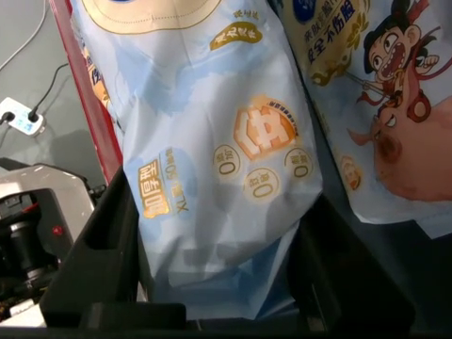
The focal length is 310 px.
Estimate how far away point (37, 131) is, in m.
1.128
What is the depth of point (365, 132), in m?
0.154
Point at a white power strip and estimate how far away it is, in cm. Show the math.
Location: (21, 123)
Opposite edges: (15, 127), (27, 107)
Apparent size = sqrt((27 - 15)^2 + (127 - 107)^2) = 23 px
True size ≈ 8.7 cm
Depth = focal length * true size / apparent size = 310 * 8.7 / 23 = 117.3 cm
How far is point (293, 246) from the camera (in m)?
0.089
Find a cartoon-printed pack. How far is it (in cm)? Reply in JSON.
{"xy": [250, 170], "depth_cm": 8.6}
